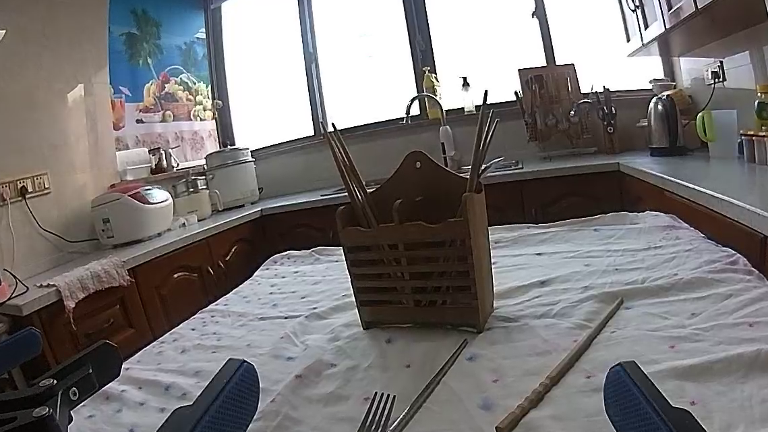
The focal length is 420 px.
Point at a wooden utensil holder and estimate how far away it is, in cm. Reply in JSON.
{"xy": [421, 266], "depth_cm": 41.9}
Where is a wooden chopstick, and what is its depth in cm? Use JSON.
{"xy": [504, 428], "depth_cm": 25.5}
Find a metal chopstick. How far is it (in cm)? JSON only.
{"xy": [399, 425], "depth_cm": 27.8}
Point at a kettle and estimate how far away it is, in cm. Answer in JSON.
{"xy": [665, 123], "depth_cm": 128.8}
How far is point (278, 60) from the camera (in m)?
2.249
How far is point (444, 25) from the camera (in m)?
2.029
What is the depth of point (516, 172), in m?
1.412
